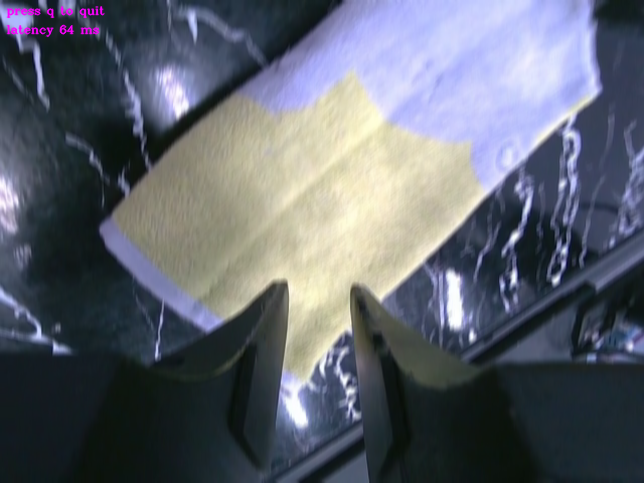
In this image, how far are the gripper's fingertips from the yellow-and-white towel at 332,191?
0.051 meters
